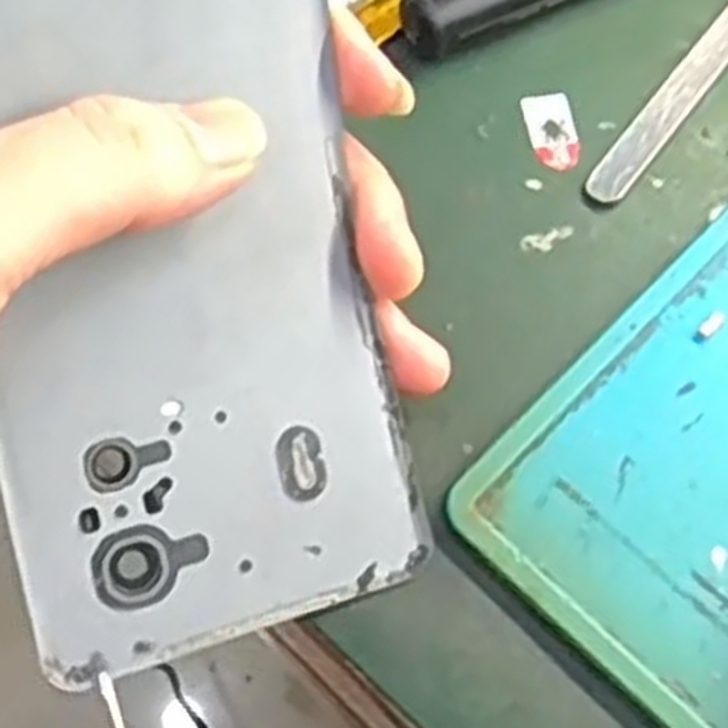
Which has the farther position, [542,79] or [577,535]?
[542,79]

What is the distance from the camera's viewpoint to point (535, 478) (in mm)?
226

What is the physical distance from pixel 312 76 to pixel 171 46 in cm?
2.9

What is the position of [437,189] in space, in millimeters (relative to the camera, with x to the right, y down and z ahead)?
(17, -39, 254)

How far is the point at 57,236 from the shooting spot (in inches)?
6.60

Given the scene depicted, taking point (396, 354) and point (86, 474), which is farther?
point (396, 354)

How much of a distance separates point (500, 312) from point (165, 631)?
0.311 feet

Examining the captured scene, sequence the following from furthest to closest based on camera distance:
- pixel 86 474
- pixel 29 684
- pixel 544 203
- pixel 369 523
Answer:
pixel 29 684 → pixel 544 203 → pixel 369 523 → pixel 86 474

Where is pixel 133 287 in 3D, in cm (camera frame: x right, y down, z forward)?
(-4.0, -1.4, 20.0)

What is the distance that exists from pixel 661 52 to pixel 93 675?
186 mm

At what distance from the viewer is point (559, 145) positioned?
10.23 inches

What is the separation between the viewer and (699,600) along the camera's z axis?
21.6 cm

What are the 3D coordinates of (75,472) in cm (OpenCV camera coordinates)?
(-5.0, 1.9, 19.9)

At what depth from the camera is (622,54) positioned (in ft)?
0.881

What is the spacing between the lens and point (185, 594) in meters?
0.209

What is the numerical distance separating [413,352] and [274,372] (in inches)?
1.09

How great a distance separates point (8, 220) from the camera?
0.161 metres

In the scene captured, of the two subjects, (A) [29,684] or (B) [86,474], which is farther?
(A) [29,684]

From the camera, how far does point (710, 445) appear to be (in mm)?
228

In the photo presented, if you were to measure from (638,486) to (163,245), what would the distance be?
0.338 ft

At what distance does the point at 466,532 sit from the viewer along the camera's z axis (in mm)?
221

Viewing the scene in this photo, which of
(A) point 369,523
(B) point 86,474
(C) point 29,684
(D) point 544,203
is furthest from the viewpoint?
(C) point 29,684

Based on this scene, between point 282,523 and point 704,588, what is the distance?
3.18 inches
